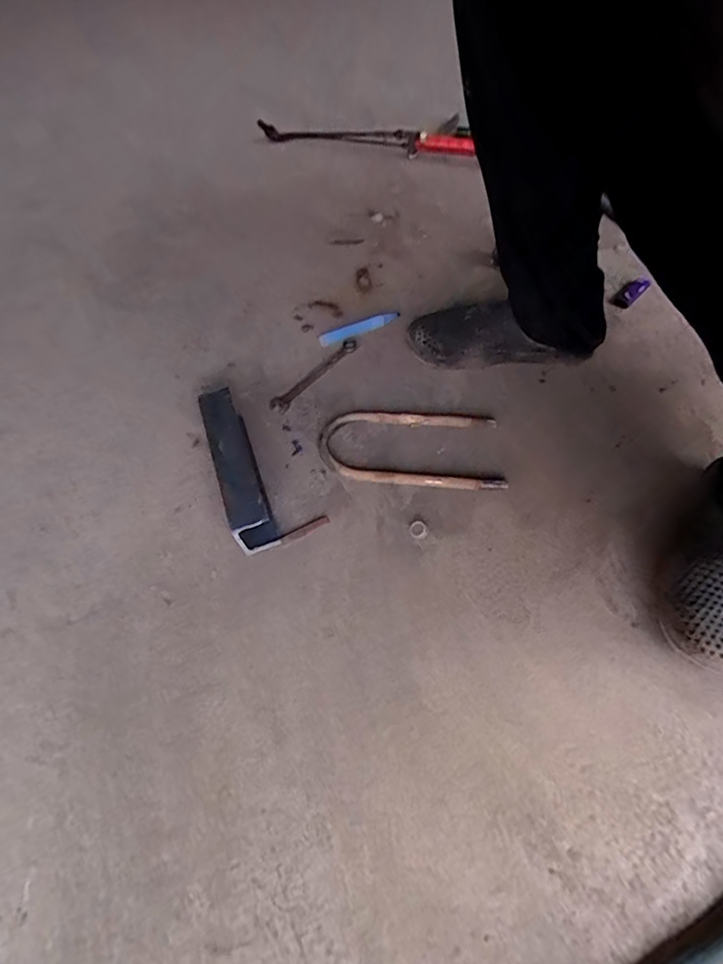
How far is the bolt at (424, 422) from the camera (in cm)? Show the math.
Opposite edges: (332, 470), (503, 477)
True size parallel to the image plane: about 21.8 cm
Apparent size = sqrt((503 - 332)^2 + (477 - 470)^2) = 171 px
Focal length: about 500 px
Depth = focal length * true size / apparent size = 500 * 21.8 / 171 = 63.7 cm
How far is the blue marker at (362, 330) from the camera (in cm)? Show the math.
Opposite edges: (319, 342), (399, 315)
True size parallel to the image plane: about 12.8 cm
Apparent size = sqrt((399 - 319)^2 + (342 - 315)^2) = 84 px
Depth = focal length * true size / apparent size = 500 * 12.8 / 84 = 76.2 cm
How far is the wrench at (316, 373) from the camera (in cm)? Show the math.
Opposite edges: (272, 410), (357, 342)
True size parallel to the image plane: about 15.6 cm
Apparent size = sqrt((357 - 272)^2 + (410 - 342)^2) = 109 px
Depth = focal length * true size / apparent size = 500 * 15.6 / 109 = 71.6 cm
